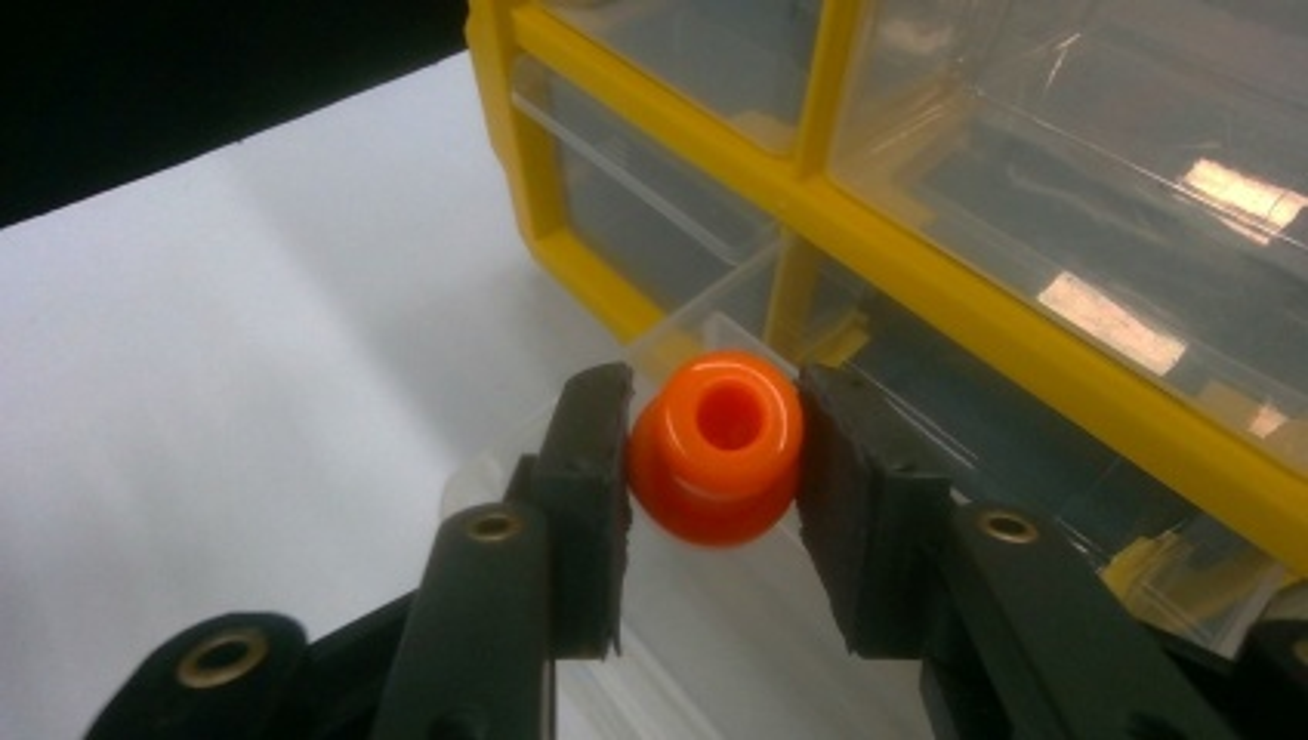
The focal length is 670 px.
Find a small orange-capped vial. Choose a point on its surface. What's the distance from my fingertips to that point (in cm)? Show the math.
Where the fingertips would meet: pixel (705, 409), depth ≈ 11.2 cm
Small orange-capped vial: pixel (720, 427), depth ≈ 8.9 cm
Forward = object depth - fingertip depth = 8.9 - 11.2 = -2.3 cm
Right of the fingertips ≈ 0.0 cm
Down from the fingertips ≈ 0.1 cm
Total distance = √(forward² + right² + down²) = √((-2.3)² + 0.0² + 0.1²) = 2.3 cm
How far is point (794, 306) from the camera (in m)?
0.18
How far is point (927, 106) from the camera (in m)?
0.14
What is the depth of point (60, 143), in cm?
34.1
